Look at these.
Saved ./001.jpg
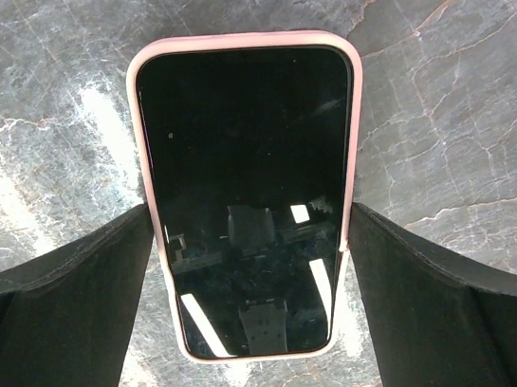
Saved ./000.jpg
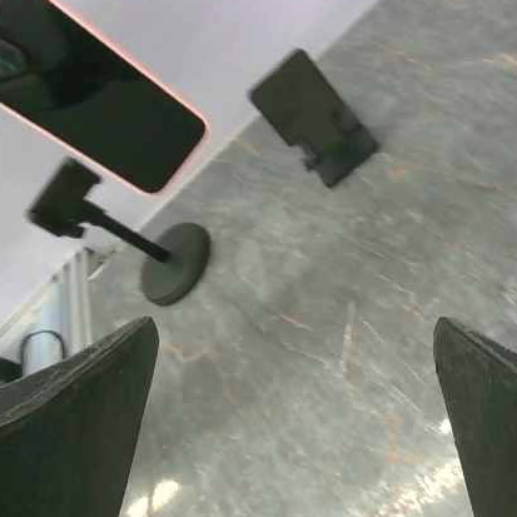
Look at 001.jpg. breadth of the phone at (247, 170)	7.8 centimeters
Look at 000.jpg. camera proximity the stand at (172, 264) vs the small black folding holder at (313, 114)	the small black folding holder
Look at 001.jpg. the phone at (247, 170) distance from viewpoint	13.4 centimeters
